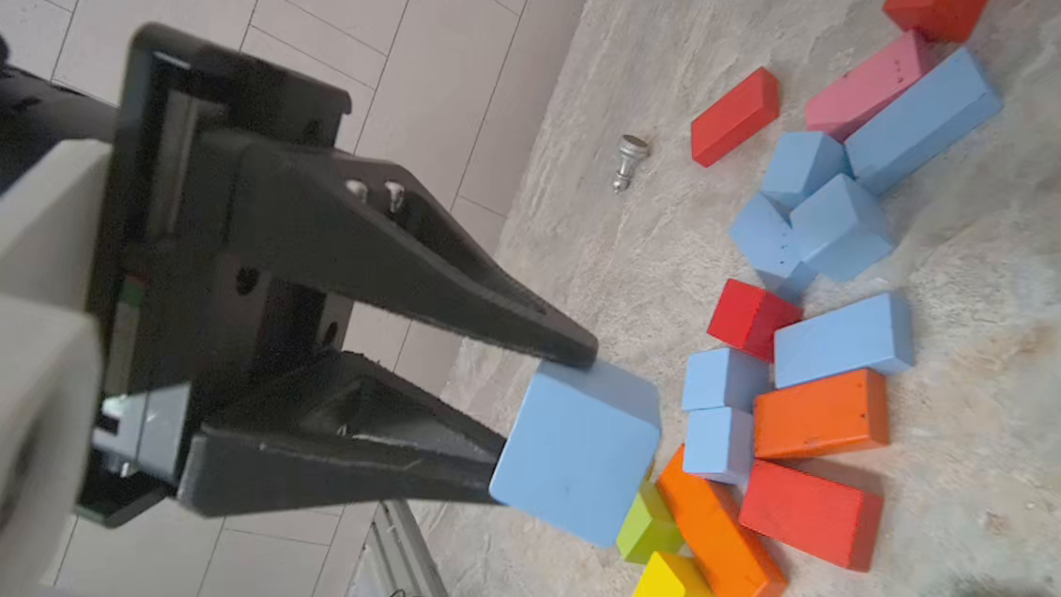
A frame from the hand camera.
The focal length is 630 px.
- Tapping the blue cube seen at x=838, y=223 on its right side as the camera sees it: will that move the blue cube seen at x=838, y=223 away from the small metal screw seen at x=631, y=149?
= no
- From the camera's viewpoint, on which side of the small metal screw seen at x=631, y=149 is the blue cube seen at x=838, y=223 not located: right or left?
= left
- Turn the image upside down: which of the light blue block seen at x=581, y=446 or the small metal screw seen at x=631, y=149 would now appear lower?
= the small metal screw
- With equal real widths, which would appear wider in the image: the small metal screw seen at x=631, y=149 or the blue cube seen at x=838, y=223?
= the blue cube
